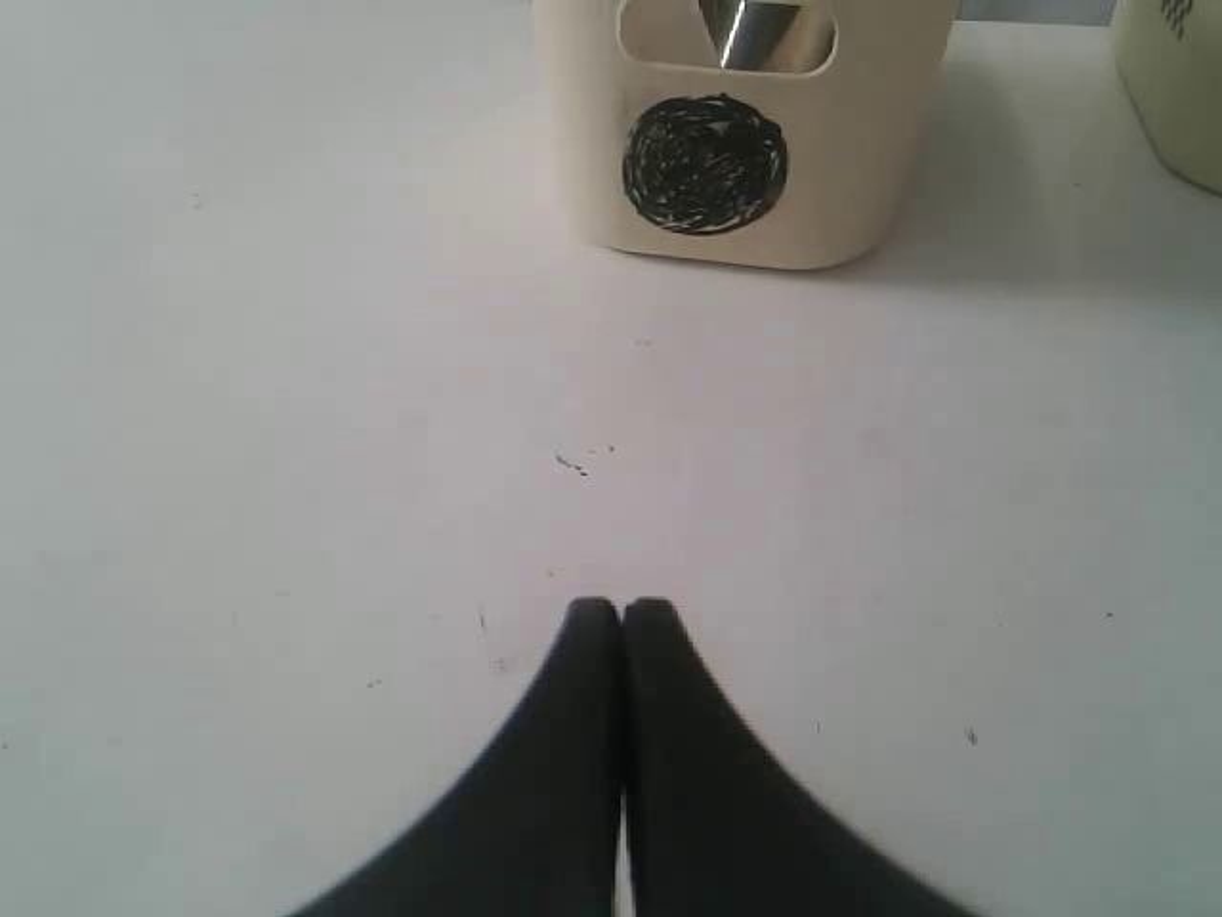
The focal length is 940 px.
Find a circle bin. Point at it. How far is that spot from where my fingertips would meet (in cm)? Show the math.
Where the fingertips would meet: pixel (620, 666), depth ≈ 12.0 cm
Circle bin: pixel (711, 148), depth ≈ 37.4 cm
Forward = object depth - fingertip depth = 37.4 - 12.0 = 25.4 cm
Right of the fingertips ≈ 3.9 cm
Down from the fingertips ≈ -13.8 cm
Distance = √(forward² + right² + down²) = √(25.4² + 3.9² + (-13.8)²) = 29.2 cm
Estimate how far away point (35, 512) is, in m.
0.31
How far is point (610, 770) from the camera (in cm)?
8.5
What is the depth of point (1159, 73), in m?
0.51
